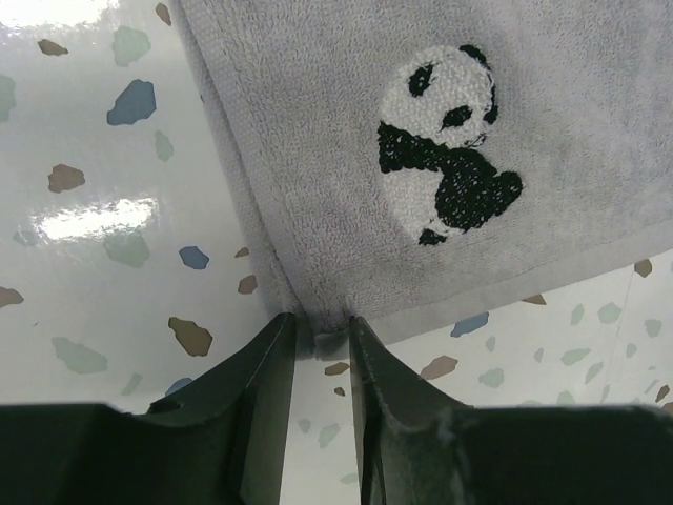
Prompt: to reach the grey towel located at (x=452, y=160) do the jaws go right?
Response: Yes

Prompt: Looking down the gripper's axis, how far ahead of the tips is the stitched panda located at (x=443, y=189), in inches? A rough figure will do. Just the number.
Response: 1

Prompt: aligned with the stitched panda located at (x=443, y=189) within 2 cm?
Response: No

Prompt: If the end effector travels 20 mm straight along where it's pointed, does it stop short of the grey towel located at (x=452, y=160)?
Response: Yes

